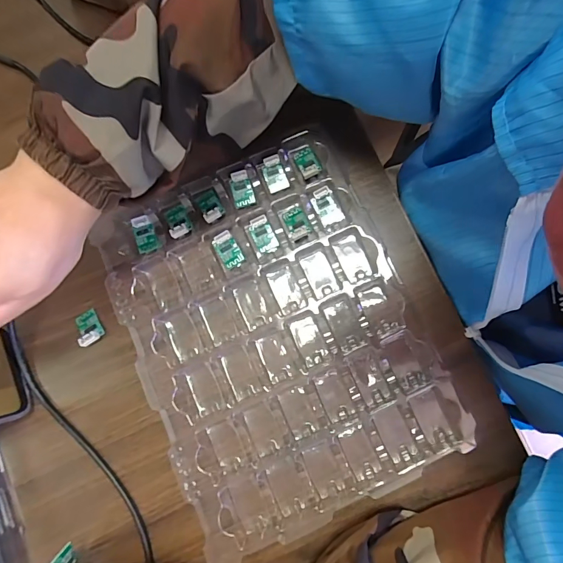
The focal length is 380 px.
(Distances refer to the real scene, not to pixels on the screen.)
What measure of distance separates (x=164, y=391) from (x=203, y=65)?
9.21 inches

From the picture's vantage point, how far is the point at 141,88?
0.706 feet

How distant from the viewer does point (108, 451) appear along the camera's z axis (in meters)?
0.312

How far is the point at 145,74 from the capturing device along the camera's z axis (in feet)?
0.711

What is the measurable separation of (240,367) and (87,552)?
0.172m

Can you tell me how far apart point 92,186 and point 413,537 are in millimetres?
298

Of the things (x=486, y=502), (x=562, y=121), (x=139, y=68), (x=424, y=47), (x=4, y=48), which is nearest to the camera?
(x=562, y=121)

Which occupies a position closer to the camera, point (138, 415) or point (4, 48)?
point (138, 415)

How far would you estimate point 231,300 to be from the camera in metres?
0.316

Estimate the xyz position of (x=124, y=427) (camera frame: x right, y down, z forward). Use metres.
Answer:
(-0.119, 0.113, 0.313)

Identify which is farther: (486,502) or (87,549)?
(87,549)

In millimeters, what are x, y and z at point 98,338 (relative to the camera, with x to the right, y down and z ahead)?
(-142, 45, 321)

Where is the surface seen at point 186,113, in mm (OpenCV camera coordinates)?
(-56, -102, 237)

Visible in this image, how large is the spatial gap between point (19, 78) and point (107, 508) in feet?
1.219

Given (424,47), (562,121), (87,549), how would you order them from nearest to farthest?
(562,121) < (424,47) < (87,549)

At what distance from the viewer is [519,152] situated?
161mm

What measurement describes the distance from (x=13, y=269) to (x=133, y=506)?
193mm

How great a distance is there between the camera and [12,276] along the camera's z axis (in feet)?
0.762

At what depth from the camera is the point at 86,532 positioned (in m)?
0.303

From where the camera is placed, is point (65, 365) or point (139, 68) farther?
point (65, 365)

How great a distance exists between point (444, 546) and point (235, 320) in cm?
20.9

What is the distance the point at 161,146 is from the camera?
0.235 metres

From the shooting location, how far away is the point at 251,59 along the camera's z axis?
9.66 inches
